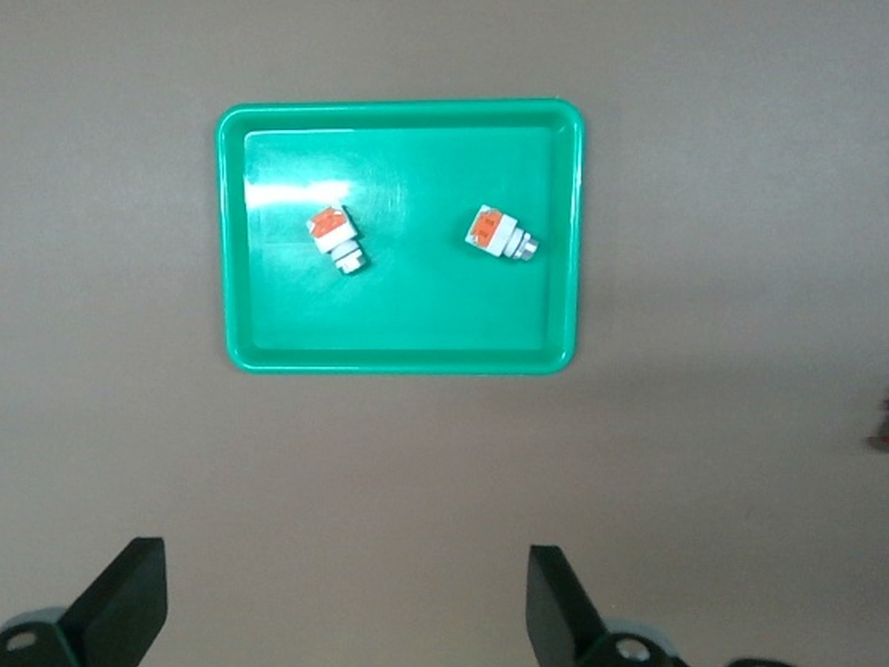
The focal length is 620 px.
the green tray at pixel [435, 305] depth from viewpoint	611 mm
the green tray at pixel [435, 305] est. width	335 mm
